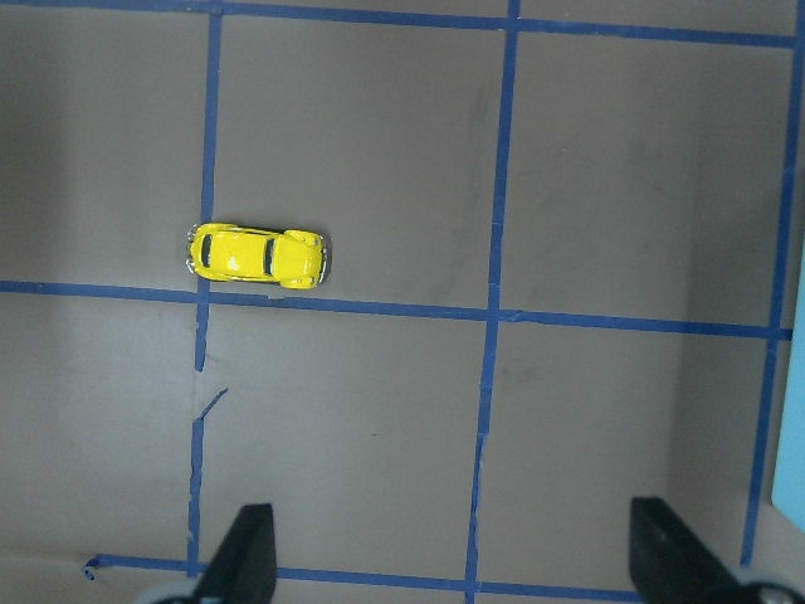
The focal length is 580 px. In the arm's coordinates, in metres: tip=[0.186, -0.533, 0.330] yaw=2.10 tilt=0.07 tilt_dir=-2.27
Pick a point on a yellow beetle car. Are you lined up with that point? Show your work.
Yellow beetle car: at (224, 252)
Where the gripper would land: (431, 359)
Error right in the picture ≈ -0.162 m
Error up in the picture ≈ 0.093 m
Picture right, in the arm's axes = (cos(yaw), sin(yaw)) = (cos(2.10), sin(2.10)) = (-0.505, 0.863)
Picture up, in the arm's axes = (-sin(yaw), cos(yaw)) = (-0.863, -0.505)
Move = error right · picture right + error up · picture up = -0.162 · (-0.505, 0.863) + 0.093 · (-0.863, -0.505) = (0.002, -0.187) m
New position = tip + move = (0.186, -0.533) + (0.002, -0.187) = (0.188, -0.720) m
Distance to move = √(0.002² + (-0.187)²) = 0.187 m
Lined up (within 0.02 m)? 0.187 ≥ 0.02, so no
